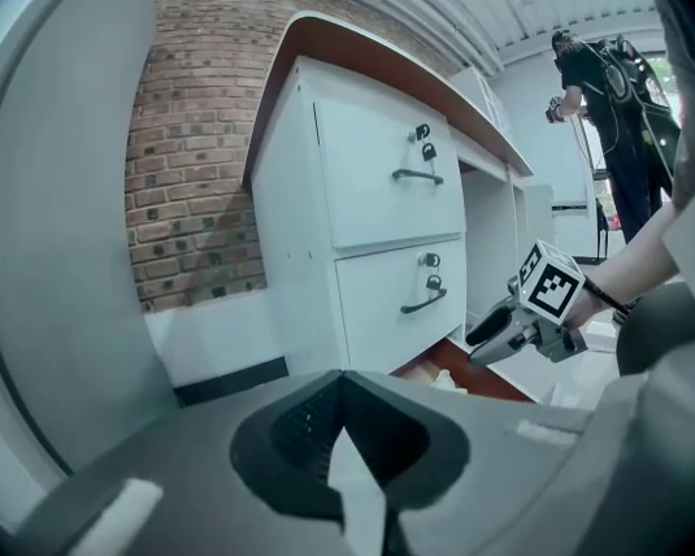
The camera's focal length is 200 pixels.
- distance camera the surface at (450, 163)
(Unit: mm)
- 311 millimetres.
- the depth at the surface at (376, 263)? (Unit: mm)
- 240 millimetres.
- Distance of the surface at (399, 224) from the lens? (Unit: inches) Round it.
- 10 inches.
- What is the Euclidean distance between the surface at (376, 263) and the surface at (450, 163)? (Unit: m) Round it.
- 0.26 metres.
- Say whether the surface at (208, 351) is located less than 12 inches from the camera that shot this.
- No.
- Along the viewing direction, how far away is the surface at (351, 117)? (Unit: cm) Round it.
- 19 centimetres.
